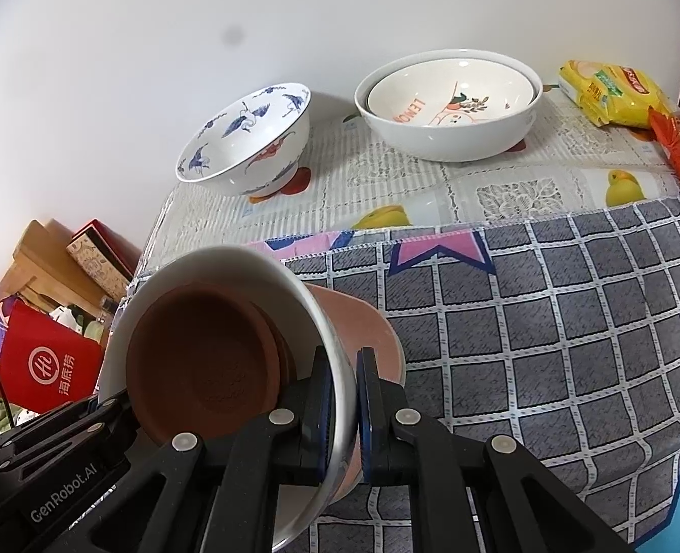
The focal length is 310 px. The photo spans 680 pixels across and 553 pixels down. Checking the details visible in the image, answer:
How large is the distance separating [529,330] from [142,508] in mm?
221

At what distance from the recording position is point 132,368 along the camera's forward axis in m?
0.106

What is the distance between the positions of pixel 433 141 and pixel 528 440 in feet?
0.762

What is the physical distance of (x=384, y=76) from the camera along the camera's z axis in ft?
1.040

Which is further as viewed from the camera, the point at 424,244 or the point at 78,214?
the point at 78,214

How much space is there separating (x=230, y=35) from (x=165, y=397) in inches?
16.33

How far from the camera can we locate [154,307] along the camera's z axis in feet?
0.383

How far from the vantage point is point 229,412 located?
110 mm

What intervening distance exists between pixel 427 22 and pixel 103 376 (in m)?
0.454

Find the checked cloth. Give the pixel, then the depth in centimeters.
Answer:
(565, 312), 17.4 centimeters

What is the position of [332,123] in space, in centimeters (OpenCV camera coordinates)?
(-1.1, -21.1, 39.6)

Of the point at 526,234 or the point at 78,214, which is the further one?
the point at 78,214

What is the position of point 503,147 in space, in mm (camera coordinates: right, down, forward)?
(146, -116, 234)

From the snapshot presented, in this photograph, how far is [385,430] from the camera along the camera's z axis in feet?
0.246

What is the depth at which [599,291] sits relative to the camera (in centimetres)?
16.9

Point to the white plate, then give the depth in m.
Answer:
(216, 264), 0.123 m

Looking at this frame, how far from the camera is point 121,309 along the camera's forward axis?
0.342 m

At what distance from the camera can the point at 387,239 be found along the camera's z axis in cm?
25.0

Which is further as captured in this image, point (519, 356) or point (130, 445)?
point (519, 356)
